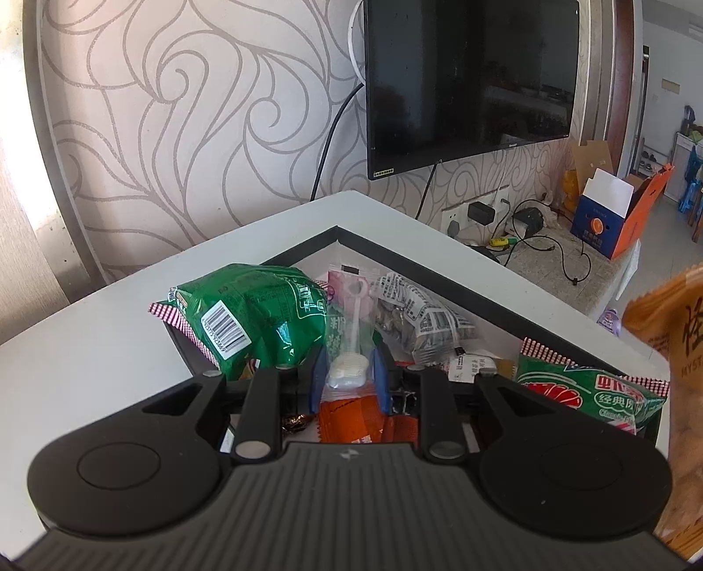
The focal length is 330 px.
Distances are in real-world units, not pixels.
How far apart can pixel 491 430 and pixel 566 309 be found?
24.8 cm

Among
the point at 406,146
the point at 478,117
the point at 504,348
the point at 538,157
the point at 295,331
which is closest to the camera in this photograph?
the point at 295,331

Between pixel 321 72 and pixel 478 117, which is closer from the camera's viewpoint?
pixel 321 72

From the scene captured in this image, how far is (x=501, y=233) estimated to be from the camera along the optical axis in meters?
1.040

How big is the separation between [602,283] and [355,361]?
104.1 cm

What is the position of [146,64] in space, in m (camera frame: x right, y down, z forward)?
(-0.268, -0.280, 0.301)

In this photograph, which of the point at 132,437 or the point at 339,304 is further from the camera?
the point at 339,304

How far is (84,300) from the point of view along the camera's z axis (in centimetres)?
29.3

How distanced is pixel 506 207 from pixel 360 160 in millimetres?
635

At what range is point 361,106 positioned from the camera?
0.527 metres

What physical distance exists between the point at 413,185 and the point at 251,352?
0.624 m

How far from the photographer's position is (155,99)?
1.106ft

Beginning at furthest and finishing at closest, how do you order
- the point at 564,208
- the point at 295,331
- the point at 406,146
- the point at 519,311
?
the point at 564,208
the point at 406,146
the point at 519,311
the point at 295,331

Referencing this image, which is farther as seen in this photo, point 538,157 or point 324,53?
point 538,157

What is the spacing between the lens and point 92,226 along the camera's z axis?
36.2cm

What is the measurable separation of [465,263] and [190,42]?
1.472 feet

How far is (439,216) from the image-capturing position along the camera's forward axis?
0.805 m

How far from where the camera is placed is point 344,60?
0.464m

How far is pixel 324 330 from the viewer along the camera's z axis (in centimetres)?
18.9

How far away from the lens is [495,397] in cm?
8.0

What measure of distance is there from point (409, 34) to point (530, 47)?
1.420 feet

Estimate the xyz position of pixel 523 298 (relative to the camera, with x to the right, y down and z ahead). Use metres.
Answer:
(0.158, 0.020, 0.273)

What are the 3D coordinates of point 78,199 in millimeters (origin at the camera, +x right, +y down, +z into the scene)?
(-378, -109, 331)
